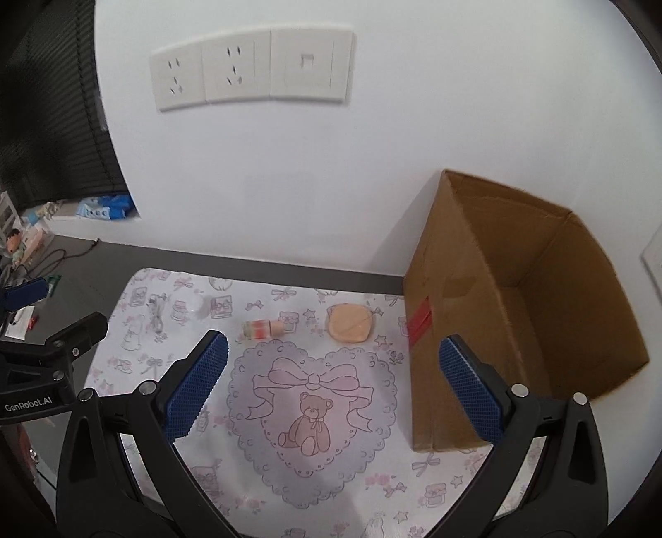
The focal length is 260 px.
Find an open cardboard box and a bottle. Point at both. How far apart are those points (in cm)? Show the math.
Open cardboard box: at (517, 315), depth ≈ 38.0 cm
Bottle: at (263, 329), depth ≈ 33.7 cm
Gap across the image ≈ 44.4 cm
Depth gap = 38.0 − 33.7 = 4.3 cm
Straight-line distance = √(gap across the image² + depth gap²) = √(44.4² + 4.3²) = 44.6 cm
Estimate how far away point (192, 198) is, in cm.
35.4
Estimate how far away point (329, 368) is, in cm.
32.9
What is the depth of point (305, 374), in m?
0.320
